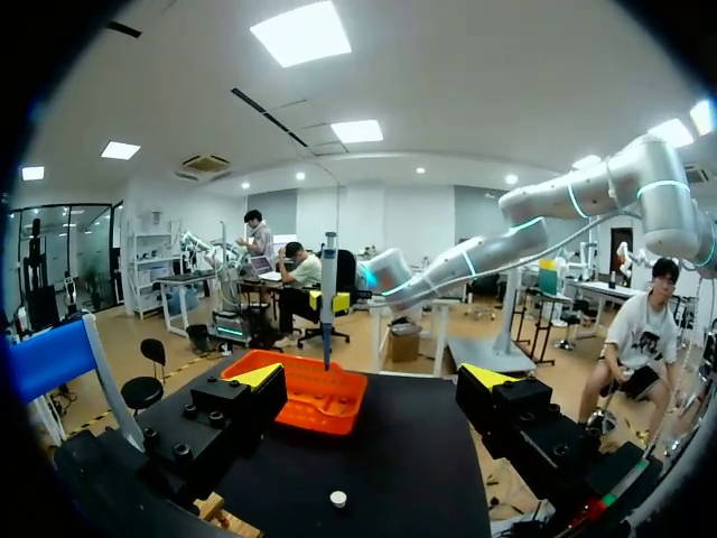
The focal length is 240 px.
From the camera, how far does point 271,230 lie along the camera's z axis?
18.557ft

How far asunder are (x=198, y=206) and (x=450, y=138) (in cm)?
522.2

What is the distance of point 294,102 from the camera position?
1886 mm

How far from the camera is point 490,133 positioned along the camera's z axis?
2381 mm

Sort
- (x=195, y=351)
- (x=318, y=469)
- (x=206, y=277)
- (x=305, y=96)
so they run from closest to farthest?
(x=318, y=469)
(x=305, y=96)
(x=195, y=351)
(x=206, y=277)

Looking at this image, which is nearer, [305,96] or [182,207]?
[305,96]

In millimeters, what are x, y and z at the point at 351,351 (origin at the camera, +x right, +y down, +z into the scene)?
(-190, 753, 2424)

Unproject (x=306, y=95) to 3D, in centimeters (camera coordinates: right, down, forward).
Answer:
(-62.7, -183.7, 178.8)

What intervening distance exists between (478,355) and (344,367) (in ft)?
4.227

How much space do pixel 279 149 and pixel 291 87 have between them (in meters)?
1.671

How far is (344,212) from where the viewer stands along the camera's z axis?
17.550 feet

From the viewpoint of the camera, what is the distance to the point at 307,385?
515 mm

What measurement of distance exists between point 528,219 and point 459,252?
0.647 ft

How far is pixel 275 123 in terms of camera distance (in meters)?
2.258

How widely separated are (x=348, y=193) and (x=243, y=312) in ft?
11.607

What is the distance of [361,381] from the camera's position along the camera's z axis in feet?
1.597

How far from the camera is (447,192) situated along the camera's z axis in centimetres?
486.1

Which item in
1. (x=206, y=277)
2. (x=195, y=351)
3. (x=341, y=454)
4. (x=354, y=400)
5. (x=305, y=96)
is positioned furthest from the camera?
(x=206, y=277)

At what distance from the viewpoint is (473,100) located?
1.729 metres

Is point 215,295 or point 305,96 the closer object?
point 305,96

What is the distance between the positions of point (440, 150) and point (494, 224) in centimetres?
247.5

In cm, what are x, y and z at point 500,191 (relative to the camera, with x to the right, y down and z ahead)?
(303.2, -205.7, 464.3)

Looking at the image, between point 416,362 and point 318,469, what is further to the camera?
point 416,362
